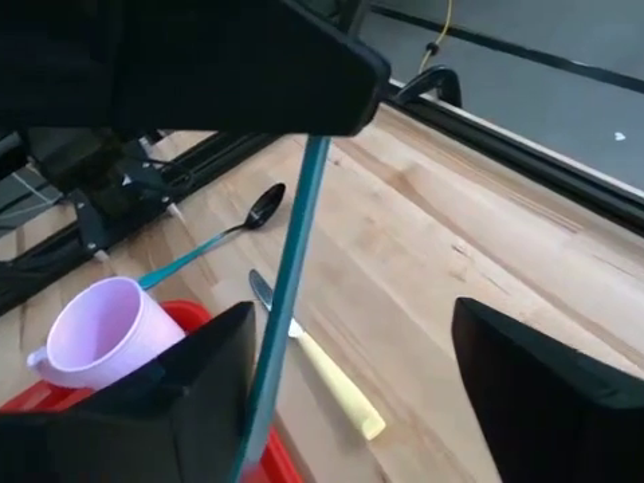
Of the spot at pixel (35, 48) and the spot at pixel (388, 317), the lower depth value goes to the spot at pixel (35, 48).
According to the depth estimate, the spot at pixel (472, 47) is 90.9 inches from the camera.
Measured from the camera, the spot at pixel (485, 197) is 17.1 inches away.
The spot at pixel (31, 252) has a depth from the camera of 22.4 inches.
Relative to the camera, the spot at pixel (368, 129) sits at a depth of 22.3 inches.
